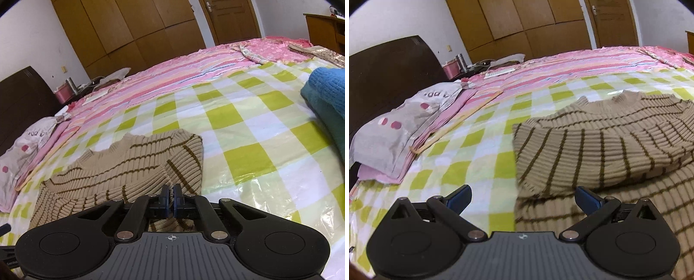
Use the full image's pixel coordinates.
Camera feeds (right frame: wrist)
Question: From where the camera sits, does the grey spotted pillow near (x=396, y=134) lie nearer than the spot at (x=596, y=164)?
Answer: No

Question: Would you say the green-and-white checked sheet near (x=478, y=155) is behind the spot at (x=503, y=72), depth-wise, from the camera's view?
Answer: No

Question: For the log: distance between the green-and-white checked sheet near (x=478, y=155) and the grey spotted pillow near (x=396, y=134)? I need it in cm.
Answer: 31.0 centimeters

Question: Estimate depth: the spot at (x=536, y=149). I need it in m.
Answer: 0.221 meters

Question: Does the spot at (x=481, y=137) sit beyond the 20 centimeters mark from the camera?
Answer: Yes

